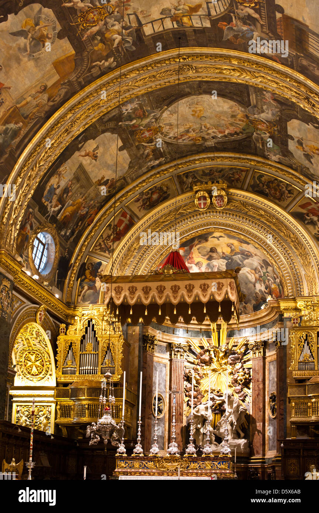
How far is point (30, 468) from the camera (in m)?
9.89
